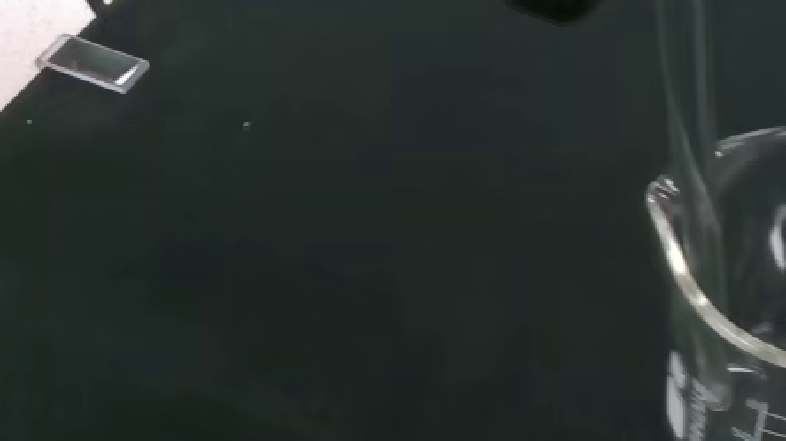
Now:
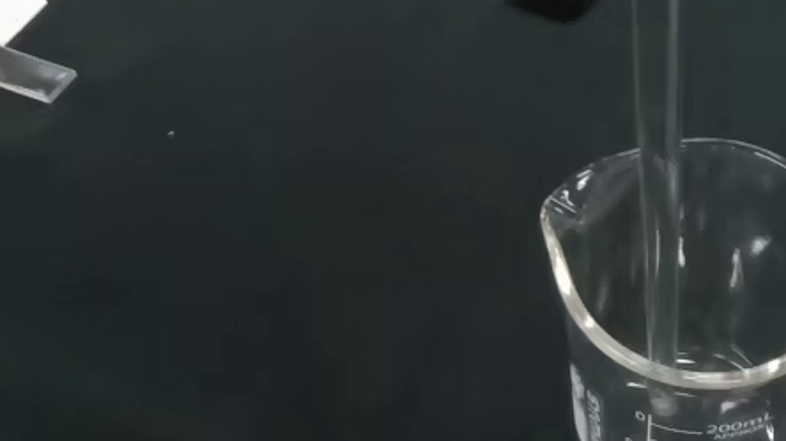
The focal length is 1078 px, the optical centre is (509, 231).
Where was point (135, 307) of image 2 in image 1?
[214, 295]
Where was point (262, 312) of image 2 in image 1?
[342, 302]
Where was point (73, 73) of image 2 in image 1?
[146, 64]
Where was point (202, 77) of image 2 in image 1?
[274, 68]
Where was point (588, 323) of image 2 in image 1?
[702, 302]
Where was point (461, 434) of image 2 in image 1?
[546, 426]
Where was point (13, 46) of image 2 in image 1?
[85, 37]
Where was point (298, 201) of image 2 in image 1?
[374, 192]
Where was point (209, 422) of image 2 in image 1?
[293, 410]
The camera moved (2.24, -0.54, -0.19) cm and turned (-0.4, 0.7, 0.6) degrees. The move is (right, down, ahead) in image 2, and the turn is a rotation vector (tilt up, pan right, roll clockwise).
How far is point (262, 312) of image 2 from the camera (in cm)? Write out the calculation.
In image 1: (342, 302)
Lens distortion: small
Without the rotation = (342, 302) rotated by (0.4, -0.7, -0.6) degrees = (329, 296)
Parallax in x = 329 - 262 = 67 px
Pixels from centre = 329 - 509 = -180 px
Depth = (focal length * move right - pixels from centre * move ahead) / parallax = (1078 * 2.24 - (-180) * (-0.19)) / 67 = (2414.72 - 34.2) / 67 = 2380.52 / 67 = 35.5 cm
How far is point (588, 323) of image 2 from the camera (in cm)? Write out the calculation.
In image 1: (702, 302)
Lens distortion: small
Without the rotation = (702, 302) rotated by (0.4, -0.7, -0.6) degrees = (689, 292)
Parallax in x = 689 - 588 = 101 px
Pixels from centre = 689 - 509 = 180 px
Depth = (focal length * move right - pixels from centre * move ahead) / parallax = (1078 * 2.24 - 180 * (-0.19)) / 101 = (2414.72 - (-34.2)) / 101 = 2448.92 / 101 = 24.2 cm
